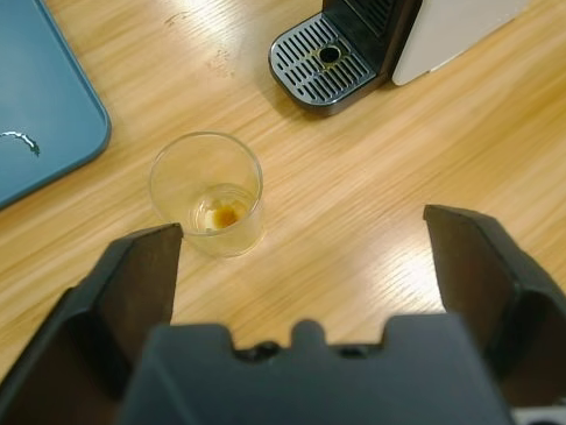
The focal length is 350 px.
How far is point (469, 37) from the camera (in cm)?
32.6
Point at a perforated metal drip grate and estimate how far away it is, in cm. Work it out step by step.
Location: (316, 62)
Opposite edges: (287, 31), (345, 96)
Size in pixels = √((345 − 287)² + (96 − 31)²) = 87 px
Physical size ≈ 8.2 cm
Depth = focal length × physical size / size in pixels = 350 × 8.2 / 87 = 33.0 cm
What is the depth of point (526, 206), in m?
0.316
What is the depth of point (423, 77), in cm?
34.1
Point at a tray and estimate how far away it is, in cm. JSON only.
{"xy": [13, 117], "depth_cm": 30.8}
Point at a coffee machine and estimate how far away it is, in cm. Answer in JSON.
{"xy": [403, 9], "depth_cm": 24.3}
